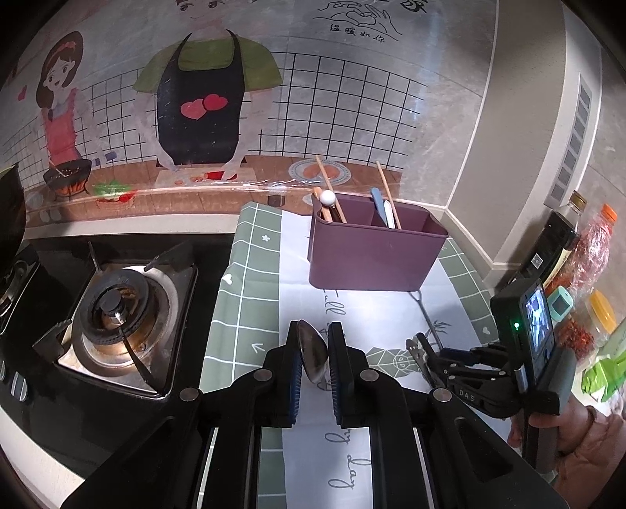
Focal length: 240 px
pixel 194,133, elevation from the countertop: 163 mm.
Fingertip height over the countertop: 137 mm.
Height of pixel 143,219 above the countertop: 0 mm.
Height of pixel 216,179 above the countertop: 68 mm.
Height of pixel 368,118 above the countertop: 211 mm.
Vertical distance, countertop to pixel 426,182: 107 mm.
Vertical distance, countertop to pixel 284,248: 0 mm.
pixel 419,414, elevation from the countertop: 179 mm.
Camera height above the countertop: 250 mm.
